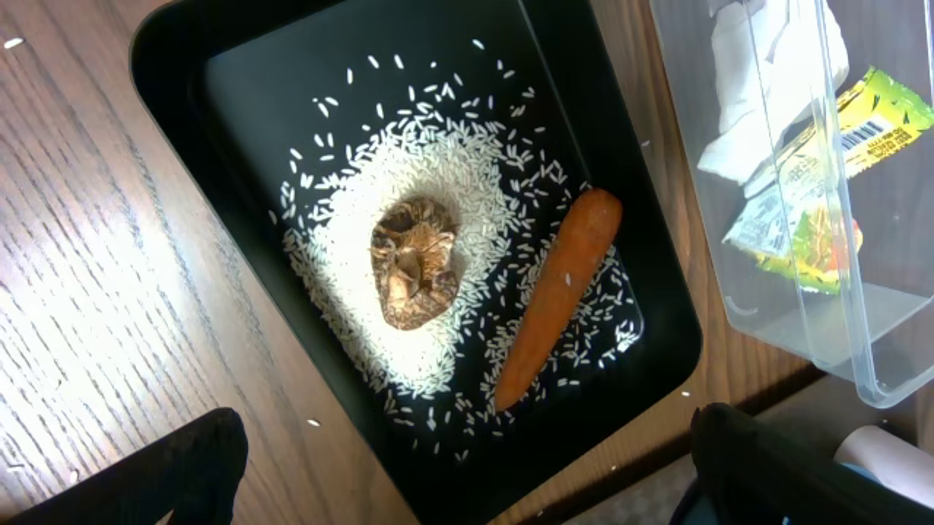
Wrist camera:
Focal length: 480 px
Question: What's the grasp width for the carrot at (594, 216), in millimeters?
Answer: About 23mm

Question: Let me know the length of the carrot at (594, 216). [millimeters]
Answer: About 134mm

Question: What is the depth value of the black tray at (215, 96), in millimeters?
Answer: About 209mm

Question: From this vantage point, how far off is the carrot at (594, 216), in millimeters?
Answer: About 251mm

